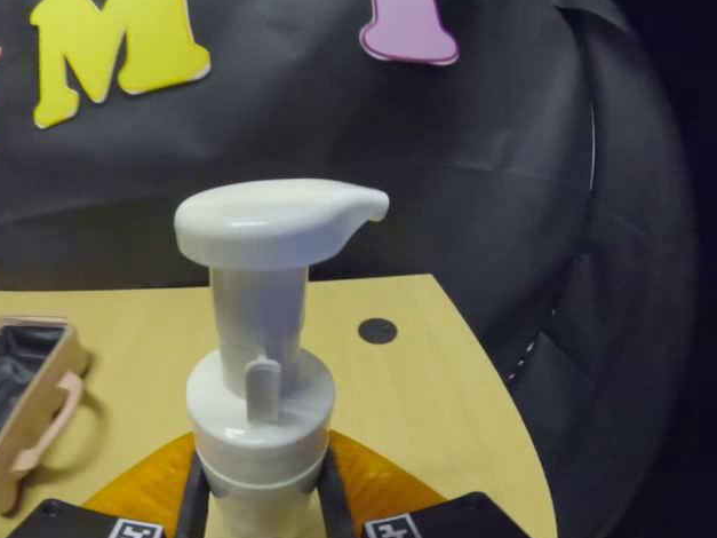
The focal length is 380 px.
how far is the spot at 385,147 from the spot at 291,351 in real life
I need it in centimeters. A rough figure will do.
53 centimeters
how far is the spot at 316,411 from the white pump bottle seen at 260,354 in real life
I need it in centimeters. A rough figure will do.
3 centimeters
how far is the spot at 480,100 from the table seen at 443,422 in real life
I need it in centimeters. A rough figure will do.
53 centimeters
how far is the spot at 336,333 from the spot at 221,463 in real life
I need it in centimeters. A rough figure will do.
42 centimeters
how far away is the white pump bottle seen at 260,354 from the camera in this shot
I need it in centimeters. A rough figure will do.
8 centimeters
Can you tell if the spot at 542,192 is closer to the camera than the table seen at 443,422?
no
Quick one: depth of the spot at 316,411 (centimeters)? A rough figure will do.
9 centimeters
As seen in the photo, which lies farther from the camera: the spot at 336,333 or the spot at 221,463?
the spot at 336,333
